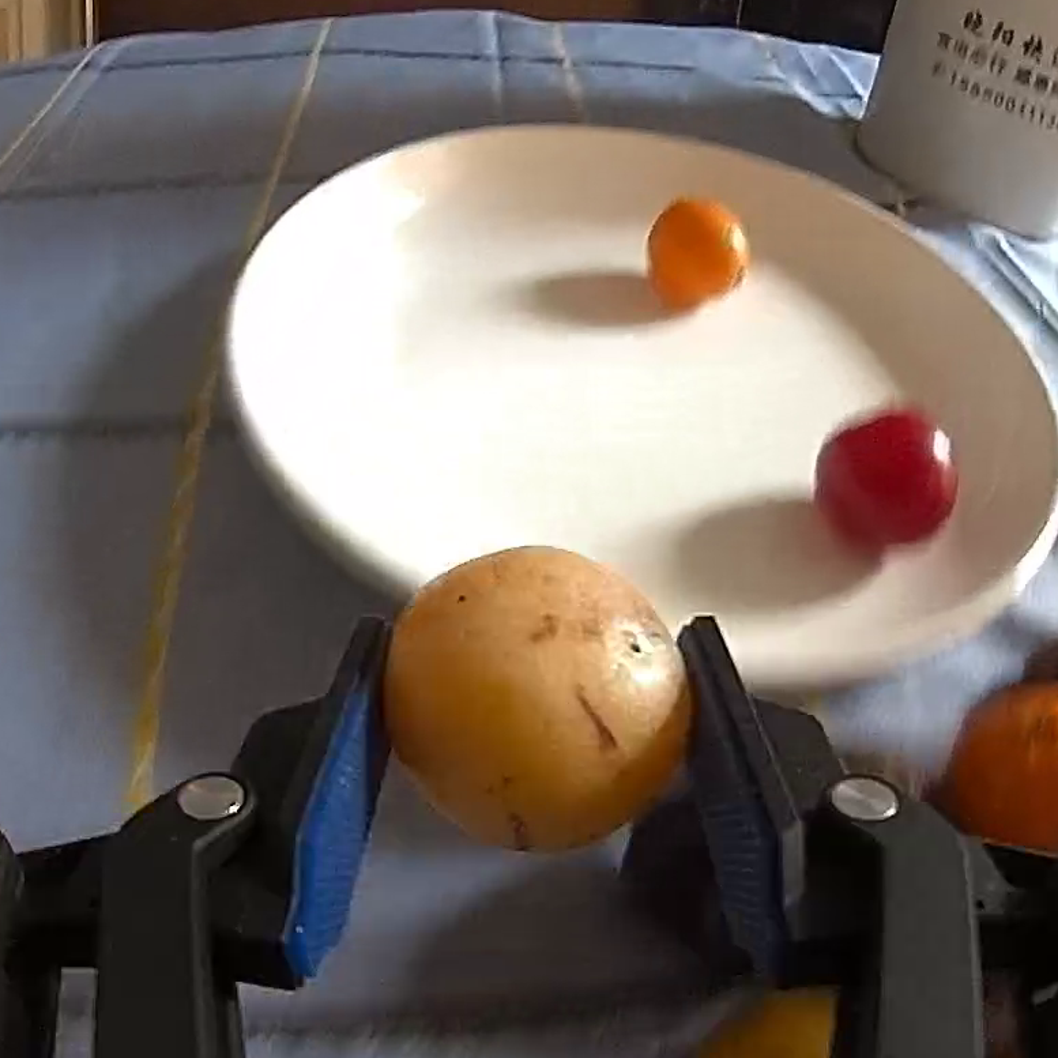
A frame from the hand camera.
(1) Picture this frame reflected across its vertical center line. On which side of the tan-yellow round fruit at pixel column 537, row 695, right or left, does the small red fruit at pixel column 884, row 477 land?
Solution: Left.
(2) If this photo were rotated 180 degrees, which would then sit nearer the top edge, the tan-yellow round fruit at pixel column 537, row 695 or the small red fruit at pixel column 884, row 477?
Solution: The tan-yellow round fruit.
(3) A horizontal line sweeps down the photo from the top edge. Which of the small red fruit at pixel column 884, row 477 or the tan-yellow round fruit at pixel column 537, row 695 does it touch first?
Solution: The small red fruit.
(4) If this shot were printed on clear film and looked at from the front, would the tan-yellow round fruit at pixel column 537, row 695 appear on the right or left of the small red fruit at pixel column 884, row 477?
Solution: Left.
